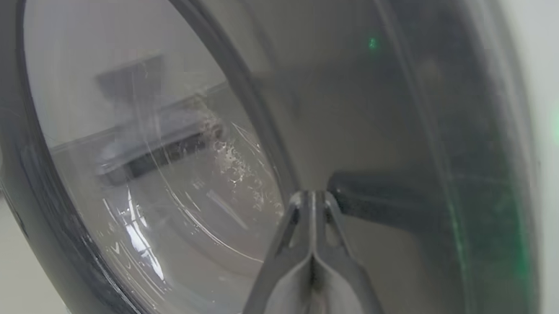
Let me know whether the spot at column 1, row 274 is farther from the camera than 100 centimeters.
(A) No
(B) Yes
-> A
